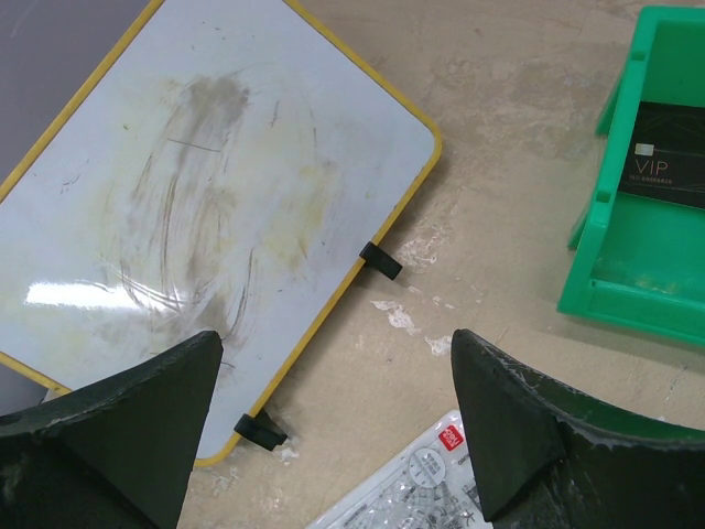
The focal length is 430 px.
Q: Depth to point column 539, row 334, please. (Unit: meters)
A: 0.291 m
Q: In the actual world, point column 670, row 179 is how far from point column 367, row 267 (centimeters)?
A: 21.8 cm
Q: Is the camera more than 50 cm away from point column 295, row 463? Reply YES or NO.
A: NO
